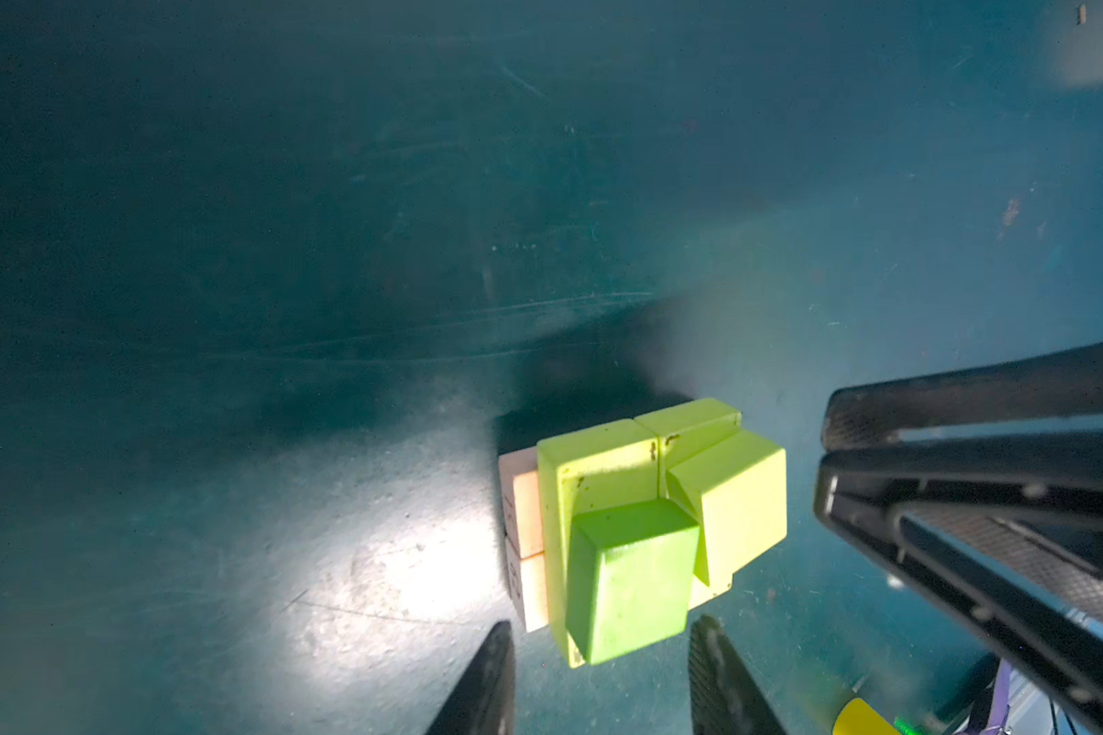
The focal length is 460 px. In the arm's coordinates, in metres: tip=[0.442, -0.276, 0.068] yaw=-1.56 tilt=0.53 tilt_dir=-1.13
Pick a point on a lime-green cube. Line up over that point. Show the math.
Lime-green cube: at (690, 426)
Spot straight below the gripper: (532, 536)
Offset right in the picture ≈ 0.044 m
Offset up in the picture ≈ 0.026 m
Picture right, in the arm's axes = (cos(yaw), sin(yaw)) = (cos(-1.56), sin(-1.56)) = (0.011, -1.000)
Picture up, in the arm's axes = (-sin(yaw), cos(yaw)) = (1.000, 0.011)
Move = offset right × picture right + offset up × picture up = 0.044 × (0.011, -1.000) + 0.026 × (1.000, 0.011) = (0.026, -0.044) m
Target = tip + move = (0.442, -0.276) + (0.026, -0.044) = (0.468, -0.320) m
Length of the move = √(0.026² + (-0.044)²) = 0.051 m
Already lined up (within 0.02 m)? 0.051 ≥ 0.02, so no
